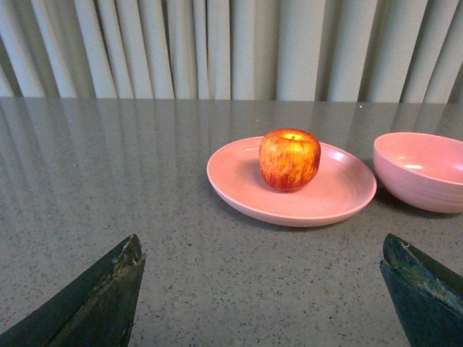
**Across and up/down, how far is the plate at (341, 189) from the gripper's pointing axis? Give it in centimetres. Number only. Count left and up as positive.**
(-12.3, -11.4)

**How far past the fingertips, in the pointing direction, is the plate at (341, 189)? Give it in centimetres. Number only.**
21.1

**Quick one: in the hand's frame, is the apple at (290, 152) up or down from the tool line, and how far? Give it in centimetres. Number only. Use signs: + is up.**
-5.8

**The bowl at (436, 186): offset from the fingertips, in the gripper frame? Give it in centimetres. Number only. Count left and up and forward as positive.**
(-18.2, -7.0, 14.9)

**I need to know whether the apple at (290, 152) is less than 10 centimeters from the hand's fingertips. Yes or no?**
No.

